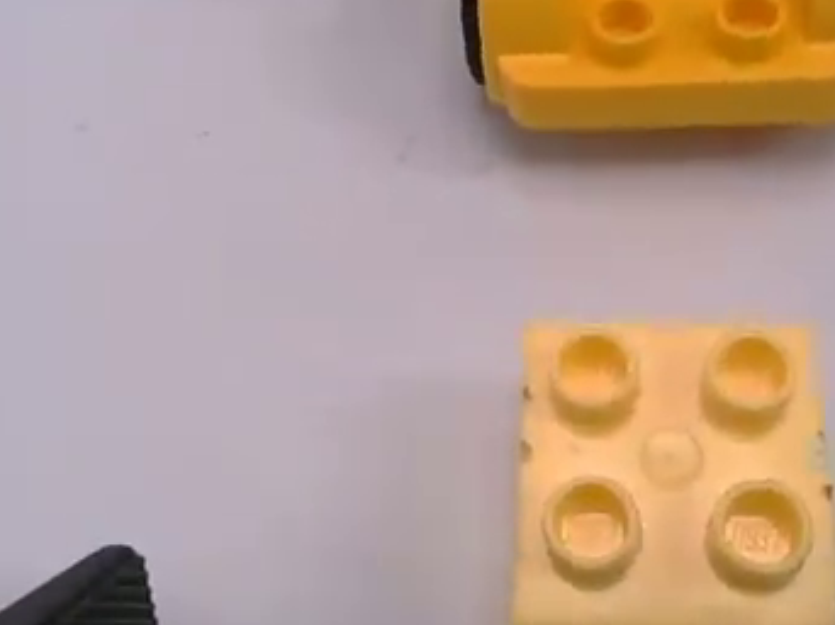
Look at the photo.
With the gripper as reference, the studded yellow block at (680, 623) sits to the right.
